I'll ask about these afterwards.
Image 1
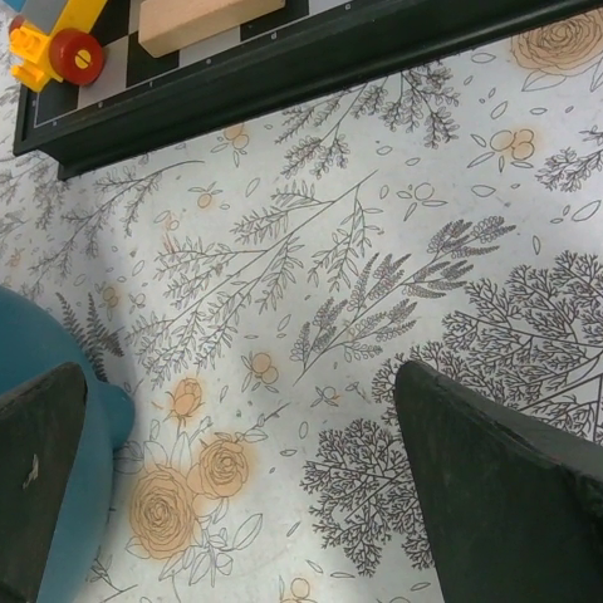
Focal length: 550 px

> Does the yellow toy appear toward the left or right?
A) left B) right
A)
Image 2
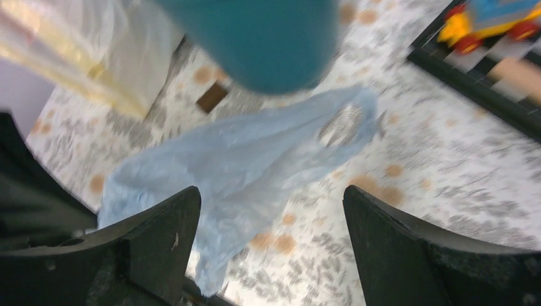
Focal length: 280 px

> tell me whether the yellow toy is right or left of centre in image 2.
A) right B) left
A)
